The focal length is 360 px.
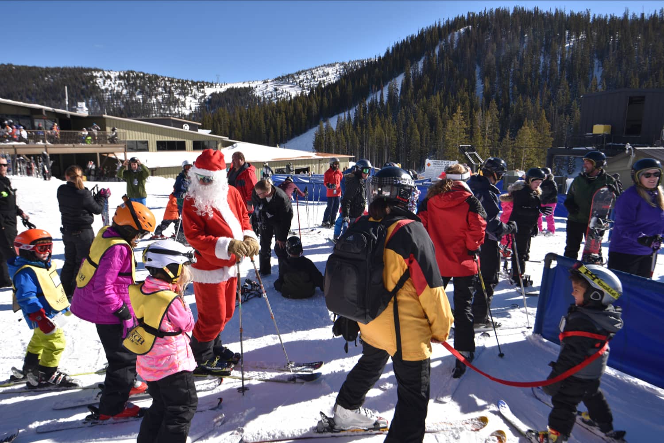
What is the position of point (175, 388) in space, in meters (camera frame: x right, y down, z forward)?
(-0.99, 1.05, 2.27)

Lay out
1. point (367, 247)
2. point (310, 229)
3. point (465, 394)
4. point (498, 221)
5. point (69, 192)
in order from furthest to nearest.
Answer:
1. point (310, 229)
2. point (69, 192)
3. point (498, 221)
4. point (465, 394)
5. point (367, 247)

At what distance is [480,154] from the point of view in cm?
5444

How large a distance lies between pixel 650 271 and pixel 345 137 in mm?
74107

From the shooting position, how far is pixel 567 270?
12.9ft

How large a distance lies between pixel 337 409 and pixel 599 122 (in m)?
37.2

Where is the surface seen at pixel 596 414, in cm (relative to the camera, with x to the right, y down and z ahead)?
(199, 145, 271)

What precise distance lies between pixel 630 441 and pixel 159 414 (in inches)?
137

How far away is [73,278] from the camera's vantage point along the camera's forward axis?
17.4ft

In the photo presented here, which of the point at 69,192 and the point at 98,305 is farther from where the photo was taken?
the point at 69,192

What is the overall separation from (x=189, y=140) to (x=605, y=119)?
125 feet

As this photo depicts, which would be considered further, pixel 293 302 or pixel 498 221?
pixel 293 302

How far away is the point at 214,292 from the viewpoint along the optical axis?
3.28 meters

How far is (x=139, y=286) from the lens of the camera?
2346 millimetres

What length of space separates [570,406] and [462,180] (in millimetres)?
2100

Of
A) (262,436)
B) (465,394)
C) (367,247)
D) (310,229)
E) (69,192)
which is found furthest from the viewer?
(310,229)

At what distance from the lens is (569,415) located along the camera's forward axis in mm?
2551

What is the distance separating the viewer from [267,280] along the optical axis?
245 inches

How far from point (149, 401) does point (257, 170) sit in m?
32.0

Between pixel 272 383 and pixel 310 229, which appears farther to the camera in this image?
pixel 310 229

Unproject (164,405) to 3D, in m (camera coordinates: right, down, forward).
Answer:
(-1.09, 1.19, 2.34)

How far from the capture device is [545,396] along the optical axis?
10.6 feet

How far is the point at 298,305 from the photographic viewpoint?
528 centimetres
